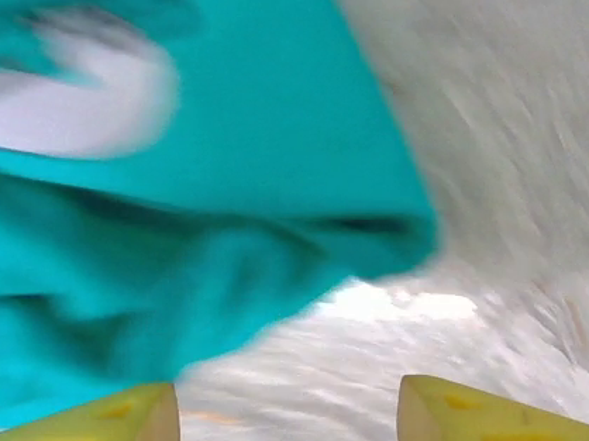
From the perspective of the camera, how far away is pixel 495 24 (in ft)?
0.369

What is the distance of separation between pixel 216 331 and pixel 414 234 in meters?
0.054

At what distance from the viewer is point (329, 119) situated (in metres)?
0.119

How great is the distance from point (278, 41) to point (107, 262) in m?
0.066

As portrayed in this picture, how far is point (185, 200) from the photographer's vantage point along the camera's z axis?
0.125 m

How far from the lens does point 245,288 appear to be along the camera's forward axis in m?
0.134

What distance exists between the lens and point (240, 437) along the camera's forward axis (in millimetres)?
155

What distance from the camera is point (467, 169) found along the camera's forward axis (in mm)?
122

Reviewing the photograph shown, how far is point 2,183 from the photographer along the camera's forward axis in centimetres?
12.8

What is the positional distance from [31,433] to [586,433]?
0.238 ft

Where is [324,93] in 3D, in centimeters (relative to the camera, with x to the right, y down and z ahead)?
(0.6, -2.7, 11.8)

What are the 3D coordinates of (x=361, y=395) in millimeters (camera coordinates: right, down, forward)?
(17, 45, 144)

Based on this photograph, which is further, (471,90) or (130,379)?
(130,379)

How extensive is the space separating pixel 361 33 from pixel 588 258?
0.233 feet

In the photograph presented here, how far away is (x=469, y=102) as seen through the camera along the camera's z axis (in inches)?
4.64

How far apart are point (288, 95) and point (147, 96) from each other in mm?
31

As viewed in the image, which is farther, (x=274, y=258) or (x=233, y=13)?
(x=274, y=258)

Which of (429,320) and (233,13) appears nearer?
(233,13)

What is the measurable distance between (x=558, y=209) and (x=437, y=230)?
26mm

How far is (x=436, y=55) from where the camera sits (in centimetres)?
11.6

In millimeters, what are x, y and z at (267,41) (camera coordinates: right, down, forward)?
(-6, -38, 114)
